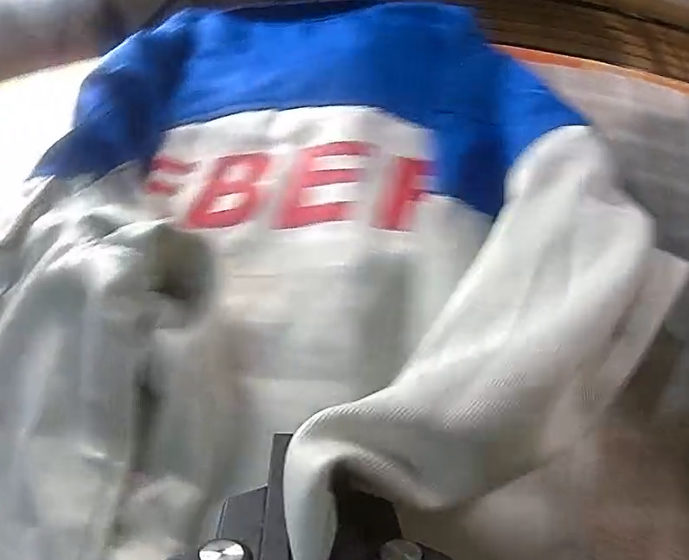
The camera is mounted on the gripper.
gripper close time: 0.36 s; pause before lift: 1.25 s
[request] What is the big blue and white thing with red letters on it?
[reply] It is a long-sleeved garment that looks like a jacket.
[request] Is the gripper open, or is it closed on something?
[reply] It looks closed on part of a pale sleeve.
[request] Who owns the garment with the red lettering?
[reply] I can't tell who owns it from the photo.
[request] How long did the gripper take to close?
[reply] The gripper took 0.36 s to close.
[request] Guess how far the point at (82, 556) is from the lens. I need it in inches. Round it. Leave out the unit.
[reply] 7
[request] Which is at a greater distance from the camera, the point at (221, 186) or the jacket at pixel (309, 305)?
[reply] point at (221, 186)
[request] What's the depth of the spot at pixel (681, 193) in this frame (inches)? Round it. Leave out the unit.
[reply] 10
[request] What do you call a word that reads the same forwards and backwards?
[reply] A palindrome
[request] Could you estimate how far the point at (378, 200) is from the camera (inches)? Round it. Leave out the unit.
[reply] 10
